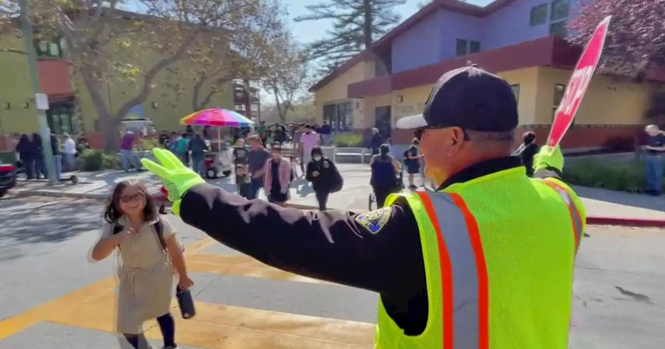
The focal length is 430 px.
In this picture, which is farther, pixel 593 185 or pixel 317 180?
pixel 593 185

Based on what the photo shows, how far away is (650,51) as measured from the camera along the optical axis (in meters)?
10.3

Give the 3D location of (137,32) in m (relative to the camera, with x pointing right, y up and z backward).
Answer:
(-7.57, 5.51, -16.53)

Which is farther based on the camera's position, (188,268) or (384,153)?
(384,153)

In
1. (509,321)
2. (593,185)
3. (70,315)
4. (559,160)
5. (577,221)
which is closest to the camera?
(509,321)

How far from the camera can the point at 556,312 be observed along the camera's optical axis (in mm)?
1092

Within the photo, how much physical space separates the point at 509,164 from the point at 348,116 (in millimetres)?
24194

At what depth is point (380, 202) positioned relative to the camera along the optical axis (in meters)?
7.73

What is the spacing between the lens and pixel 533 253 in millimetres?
1021

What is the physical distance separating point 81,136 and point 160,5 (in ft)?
38.8

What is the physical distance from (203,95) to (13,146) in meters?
12.4

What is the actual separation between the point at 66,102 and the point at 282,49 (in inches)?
539

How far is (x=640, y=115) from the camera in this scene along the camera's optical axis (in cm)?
1723

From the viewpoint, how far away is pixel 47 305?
4328 mm

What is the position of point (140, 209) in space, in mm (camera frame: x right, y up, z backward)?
(-1277, -229, -2826)

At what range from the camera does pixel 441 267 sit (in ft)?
3.04

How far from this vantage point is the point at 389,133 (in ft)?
66.7

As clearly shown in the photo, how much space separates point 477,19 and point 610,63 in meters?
8.52

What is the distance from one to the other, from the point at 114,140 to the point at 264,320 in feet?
54.5

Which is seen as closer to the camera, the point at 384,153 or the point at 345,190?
the point at 384,153

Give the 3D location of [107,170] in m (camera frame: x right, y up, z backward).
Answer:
(-8.65, 0.15, -16.41)

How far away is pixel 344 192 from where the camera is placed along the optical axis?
1059cm

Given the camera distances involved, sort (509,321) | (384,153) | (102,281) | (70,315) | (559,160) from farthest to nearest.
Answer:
(384,153)
(102,281)
(70,315)
(559,160)
(509,321)
